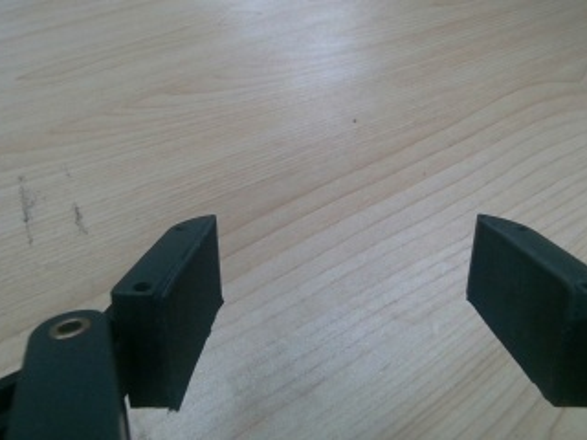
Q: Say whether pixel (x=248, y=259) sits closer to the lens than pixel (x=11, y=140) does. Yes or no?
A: Yes
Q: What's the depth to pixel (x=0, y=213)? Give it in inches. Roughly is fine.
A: 7 in
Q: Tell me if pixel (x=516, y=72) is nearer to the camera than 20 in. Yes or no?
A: Yes
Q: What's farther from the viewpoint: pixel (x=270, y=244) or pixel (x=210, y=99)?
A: Pixel (x=210, y=99)
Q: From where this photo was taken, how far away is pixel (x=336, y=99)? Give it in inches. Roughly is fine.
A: 9 in
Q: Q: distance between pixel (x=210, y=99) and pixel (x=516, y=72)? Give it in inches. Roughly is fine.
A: 7 in
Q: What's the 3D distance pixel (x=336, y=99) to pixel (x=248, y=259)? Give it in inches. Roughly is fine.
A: 4 in
